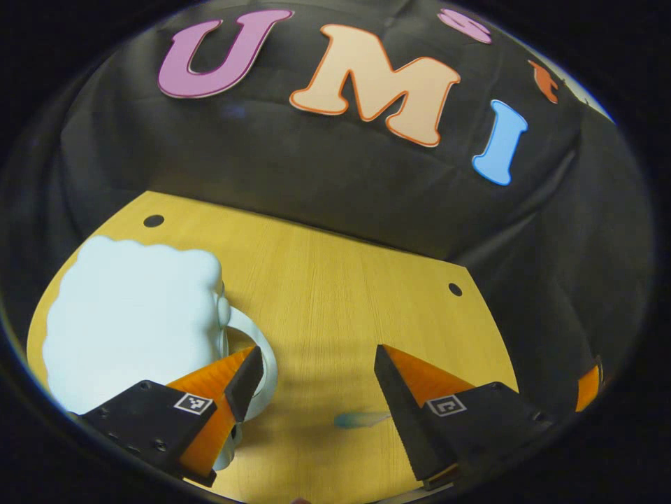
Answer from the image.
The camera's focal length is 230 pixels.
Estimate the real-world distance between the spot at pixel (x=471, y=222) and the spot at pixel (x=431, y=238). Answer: around 13.6 centimetres
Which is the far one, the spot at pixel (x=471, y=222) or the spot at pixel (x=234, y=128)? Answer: the spot at pixel (x=471, y=222)
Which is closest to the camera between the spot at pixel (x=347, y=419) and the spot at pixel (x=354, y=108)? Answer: the spot at pixel (x=347, y=419)
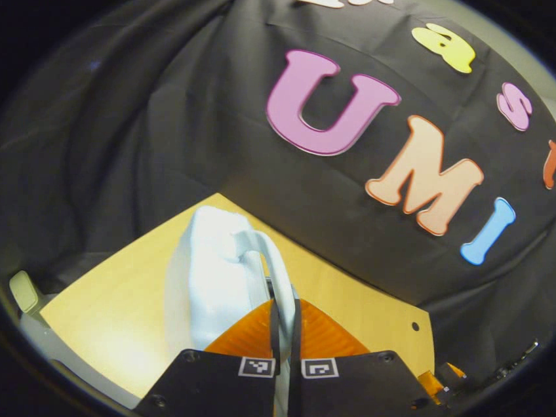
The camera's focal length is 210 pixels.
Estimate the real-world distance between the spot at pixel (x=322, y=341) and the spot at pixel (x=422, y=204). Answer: around 56.7 centimetres
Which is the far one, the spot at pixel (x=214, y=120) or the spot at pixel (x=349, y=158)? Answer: the spot at pixel (x=214, y=120)
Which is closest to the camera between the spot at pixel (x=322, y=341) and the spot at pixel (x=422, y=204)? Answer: the spot at pixel (x=322, y=341)
